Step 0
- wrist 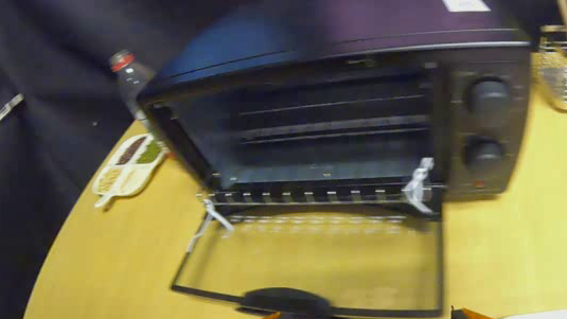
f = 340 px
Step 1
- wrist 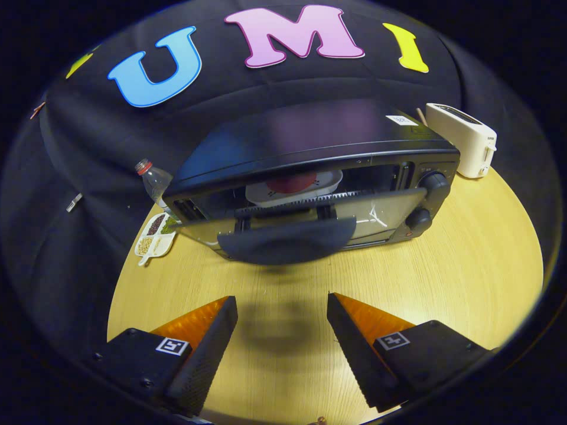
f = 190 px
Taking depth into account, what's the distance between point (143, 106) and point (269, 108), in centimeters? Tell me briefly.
Looks like 46.9 centimetres.
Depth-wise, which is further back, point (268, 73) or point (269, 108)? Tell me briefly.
Point (269, 108) is the more distant one.
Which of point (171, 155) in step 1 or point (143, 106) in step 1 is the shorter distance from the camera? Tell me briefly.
Point (143, 106) in step 1 is nearer.
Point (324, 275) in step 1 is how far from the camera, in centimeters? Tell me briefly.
Looks like 25.2 centimetres.
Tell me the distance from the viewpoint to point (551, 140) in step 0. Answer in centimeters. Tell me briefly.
Close to 32.6 centimetres.
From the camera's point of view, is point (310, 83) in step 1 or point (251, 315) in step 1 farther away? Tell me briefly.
Point (310, 83) in step 1, by depth.
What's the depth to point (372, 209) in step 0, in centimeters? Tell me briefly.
34.7 centimetres from the camera.
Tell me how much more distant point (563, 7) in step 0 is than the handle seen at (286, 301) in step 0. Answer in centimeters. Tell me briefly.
Point (563, 7) in step 0 is 4.6 centimetres farther back.
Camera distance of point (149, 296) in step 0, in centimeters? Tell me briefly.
It's about 35.7 centimetres away.
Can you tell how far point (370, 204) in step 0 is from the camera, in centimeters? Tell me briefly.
I'd say 32.9 centimetres.
